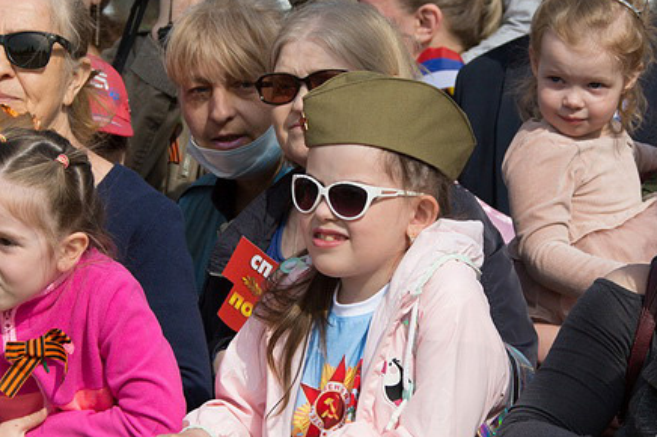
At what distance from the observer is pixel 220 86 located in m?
8.48

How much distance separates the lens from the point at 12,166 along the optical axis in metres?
6.90

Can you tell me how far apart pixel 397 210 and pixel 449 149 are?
9.2 inches

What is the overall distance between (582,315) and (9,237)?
1.19 m

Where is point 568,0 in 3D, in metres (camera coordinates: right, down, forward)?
(0.62, -0.56, 8.59)

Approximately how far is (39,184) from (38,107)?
135cm

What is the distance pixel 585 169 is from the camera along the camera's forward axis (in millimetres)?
8338

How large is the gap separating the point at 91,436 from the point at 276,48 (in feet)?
5.64

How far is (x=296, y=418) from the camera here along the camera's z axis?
22.0ft

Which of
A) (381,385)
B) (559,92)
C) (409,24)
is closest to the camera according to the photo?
(381,385)

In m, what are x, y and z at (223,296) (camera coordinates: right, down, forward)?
(-0.25, 0.19, 8.04)

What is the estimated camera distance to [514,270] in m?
7.45

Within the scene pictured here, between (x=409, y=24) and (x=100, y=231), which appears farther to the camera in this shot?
(x=409, y=24)

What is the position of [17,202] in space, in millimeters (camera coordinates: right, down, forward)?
(-635, -32, 6842)

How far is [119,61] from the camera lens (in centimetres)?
1074

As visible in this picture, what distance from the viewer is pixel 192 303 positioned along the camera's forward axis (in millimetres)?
7354

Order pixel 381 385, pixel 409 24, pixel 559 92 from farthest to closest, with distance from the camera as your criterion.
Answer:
pixel 409 24 → pixel 559 92 → pixel 381 385

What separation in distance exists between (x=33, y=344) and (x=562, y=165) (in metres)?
1.89

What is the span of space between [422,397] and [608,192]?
6.86 feet

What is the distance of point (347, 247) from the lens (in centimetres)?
663

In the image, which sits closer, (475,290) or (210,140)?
(475,290)

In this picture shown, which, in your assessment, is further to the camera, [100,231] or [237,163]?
[237,163]

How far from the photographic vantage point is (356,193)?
661 cm
